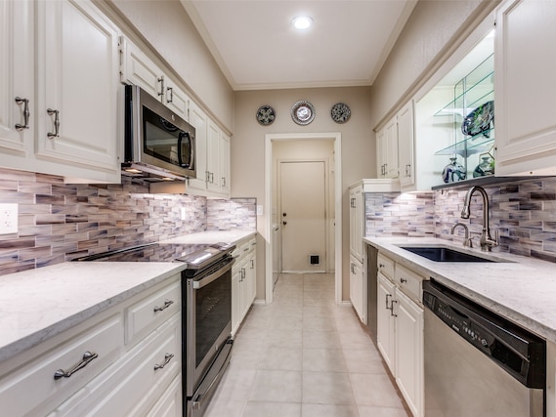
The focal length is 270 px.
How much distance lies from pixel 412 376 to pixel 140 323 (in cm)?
137

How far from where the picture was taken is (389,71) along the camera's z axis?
2567 millimetres

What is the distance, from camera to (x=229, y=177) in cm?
326

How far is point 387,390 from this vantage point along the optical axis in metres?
1.73

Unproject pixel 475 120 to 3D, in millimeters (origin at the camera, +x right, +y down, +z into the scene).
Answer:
(1260, -560, 1659)

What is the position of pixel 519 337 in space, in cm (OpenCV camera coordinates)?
(65, 35, 69)

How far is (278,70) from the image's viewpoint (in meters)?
2.97

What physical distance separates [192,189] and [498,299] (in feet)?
6.37

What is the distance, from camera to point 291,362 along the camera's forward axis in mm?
2066

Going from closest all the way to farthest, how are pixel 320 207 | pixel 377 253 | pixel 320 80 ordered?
1. pixel 377 253
2. pixel 320 80
3. pixel 320 207

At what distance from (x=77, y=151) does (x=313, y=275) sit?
4053 millimetres

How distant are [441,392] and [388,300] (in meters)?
0.74

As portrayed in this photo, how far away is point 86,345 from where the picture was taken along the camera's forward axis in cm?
78

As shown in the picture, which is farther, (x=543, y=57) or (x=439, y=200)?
(x=439, y=200)

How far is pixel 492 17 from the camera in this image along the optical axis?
120 centimetres

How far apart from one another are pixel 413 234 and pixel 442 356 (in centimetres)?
160

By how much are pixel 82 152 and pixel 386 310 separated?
6.47 feet

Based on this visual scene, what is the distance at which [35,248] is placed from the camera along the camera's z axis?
1.23 metres

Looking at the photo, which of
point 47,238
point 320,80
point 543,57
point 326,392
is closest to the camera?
point 543,57

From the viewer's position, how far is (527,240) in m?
1.38

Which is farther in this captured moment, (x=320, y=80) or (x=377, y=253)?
(x=320, y=80)

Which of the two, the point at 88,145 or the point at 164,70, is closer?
the point at 88,145

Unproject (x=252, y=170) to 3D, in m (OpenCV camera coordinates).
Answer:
(-0.31, -0.47, 3.35)
